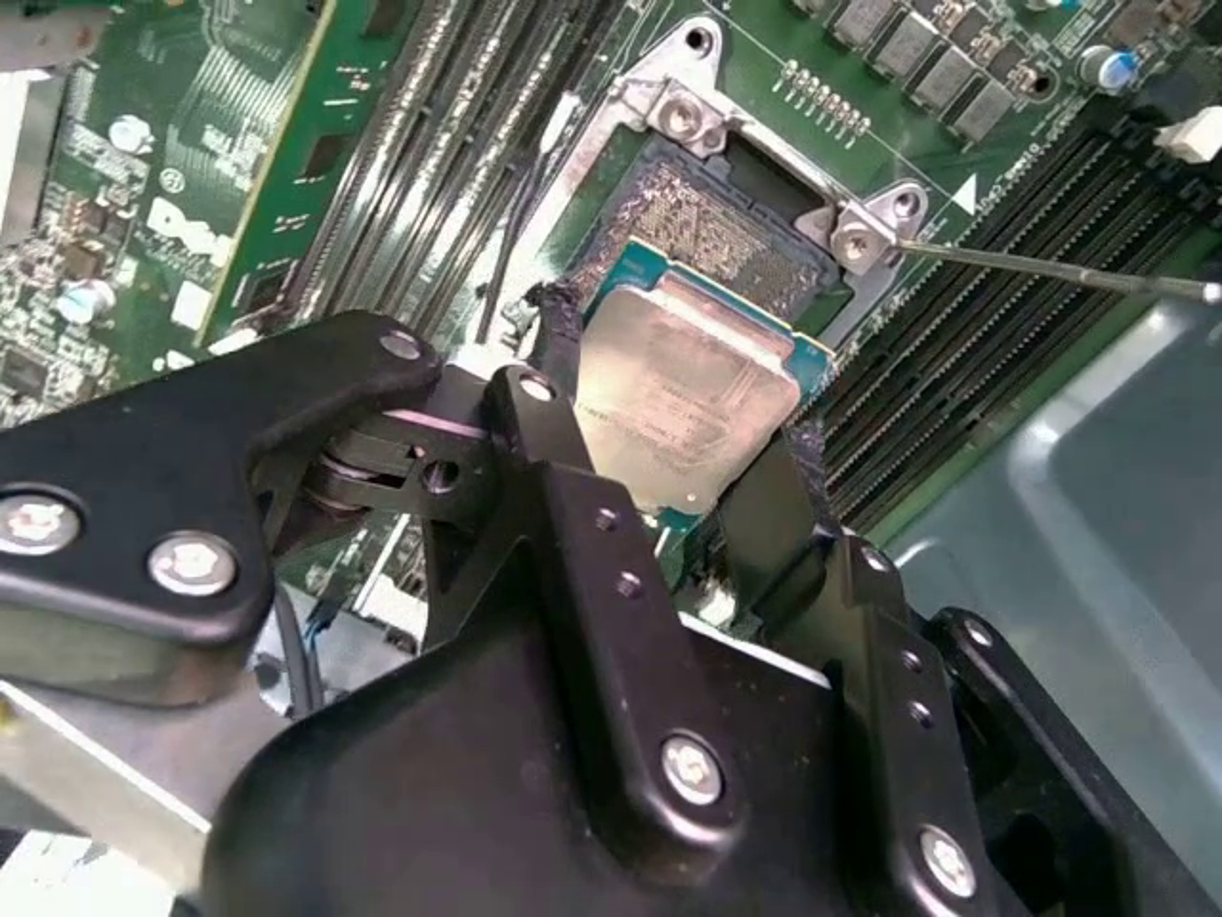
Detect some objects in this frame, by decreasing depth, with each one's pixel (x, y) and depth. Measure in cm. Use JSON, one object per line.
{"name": "green motherboard", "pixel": [220, 176], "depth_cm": 16.9}
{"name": "metal CPU socket", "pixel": [682, 386], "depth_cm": 14.4}

